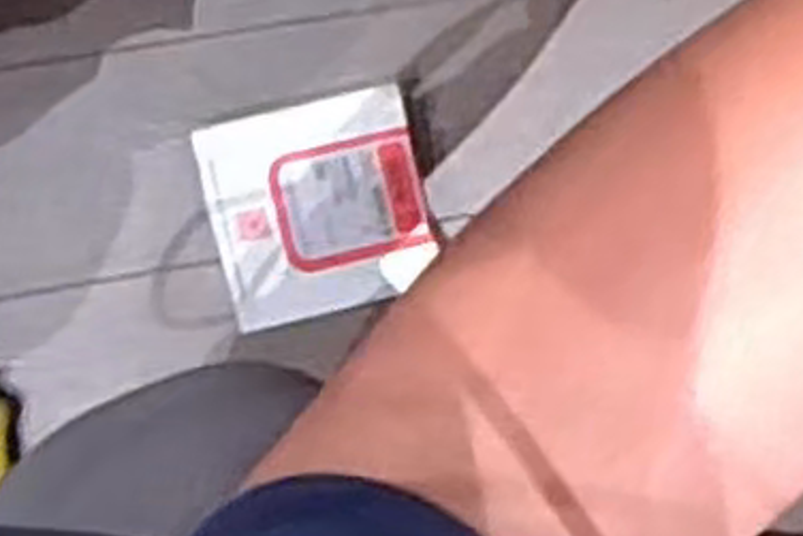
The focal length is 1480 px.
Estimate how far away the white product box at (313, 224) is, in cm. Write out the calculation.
Opposite edges: (212, 235), (424, 182)
Real span ≈ 10.4 cm
Apparent span = √((424 − 212)² + (235 − 182)²) = 219 px
Distance from the camera = focal length × real span / apparent span = 1480 × 10.4 / 219 = 70.3 cm
